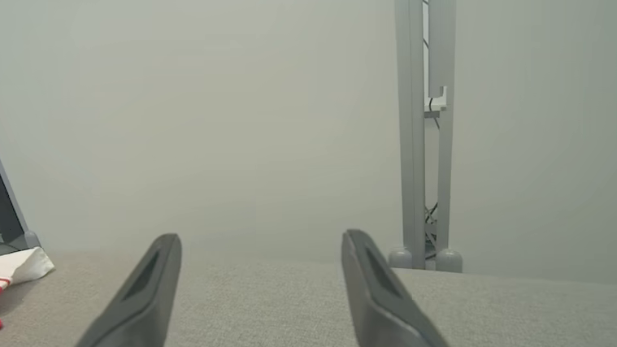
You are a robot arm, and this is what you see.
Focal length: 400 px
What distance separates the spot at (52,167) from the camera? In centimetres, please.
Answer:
I'd say 85.1 cm.
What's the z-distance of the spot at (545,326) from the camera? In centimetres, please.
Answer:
Its depth is about 30.3 cm.
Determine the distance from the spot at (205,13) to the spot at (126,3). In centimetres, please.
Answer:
Approximately 15.6 cm.
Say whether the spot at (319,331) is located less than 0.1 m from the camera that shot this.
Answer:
No.
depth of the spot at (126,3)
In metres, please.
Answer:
Estimated at 0.680 m.
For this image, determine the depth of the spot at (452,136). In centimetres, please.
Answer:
Close to 60.9 cm.
